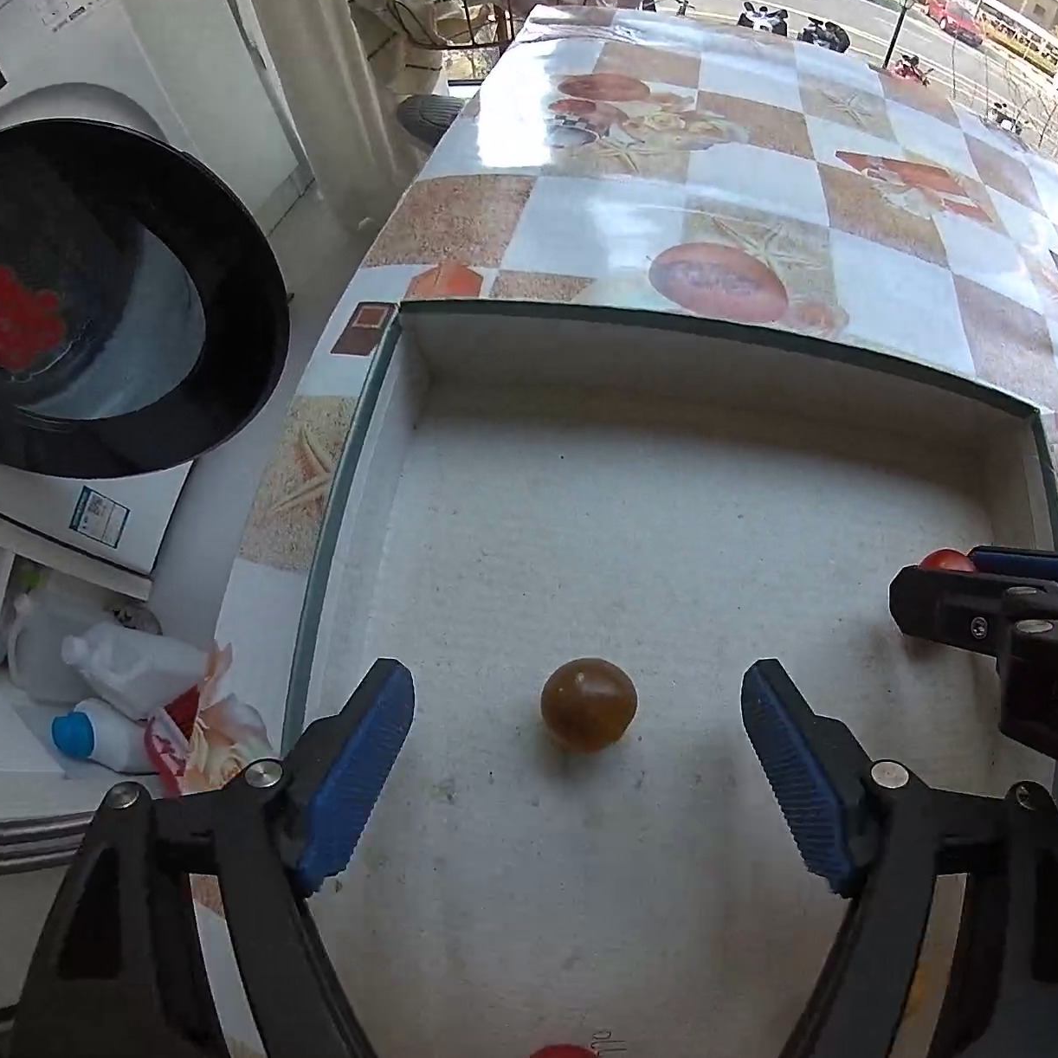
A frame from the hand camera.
### Which object lies further away from the lens, the white tray or the brown round fruit at (588, 696)?
(A) the white tray
(B) the brown round fruit
(A) the white tray

### How much is the width of the brown round fruit at (588, 696)?
(A) 2.2 cm
(B) 13.2 cm
(C) 7.3 cm
(D) 4.0 cm
(A) 2.2 cm

